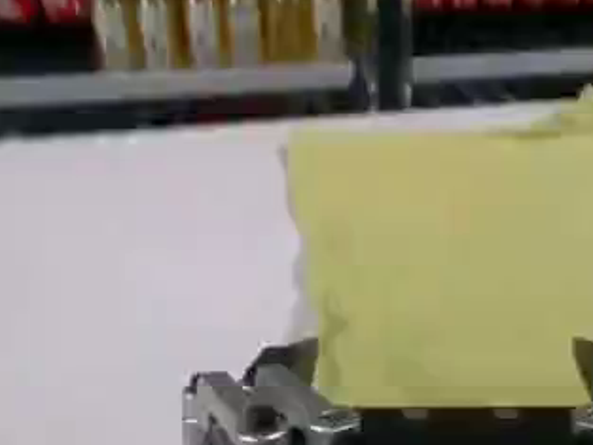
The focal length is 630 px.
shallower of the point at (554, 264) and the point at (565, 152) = The point at (554, 264)
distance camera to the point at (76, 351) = 34.8 centimetres
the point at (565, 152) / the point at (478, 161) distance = 8.9 centimetres
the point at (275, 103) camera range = 133.2 centimetres
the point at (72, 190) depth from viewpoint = 53.6 centimetres
